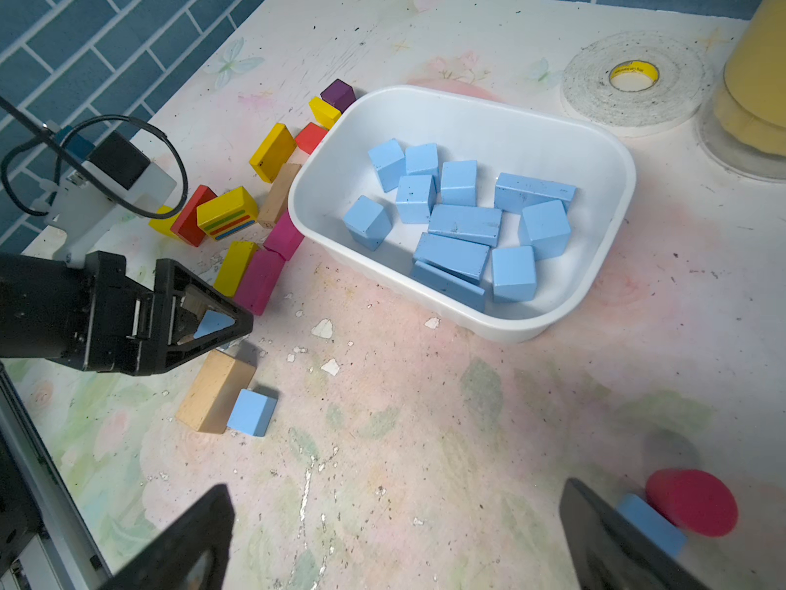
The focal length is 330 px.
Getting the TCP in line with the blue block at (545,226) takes 0.119 m right and 0.025 m up.
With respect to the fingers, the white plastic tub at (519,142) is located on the right.
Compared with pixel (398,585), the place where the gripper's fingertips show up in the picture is higher.
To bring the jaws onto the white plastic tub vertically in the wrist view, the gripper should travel 0.078 m up.
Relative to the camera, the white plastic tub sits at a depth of 0.283 m.
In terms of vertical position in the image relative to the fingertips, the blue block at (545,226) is further up.
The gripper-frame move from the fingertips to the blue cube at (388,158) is 0.003 m left, 0.063 m up and 0.291 m forward.
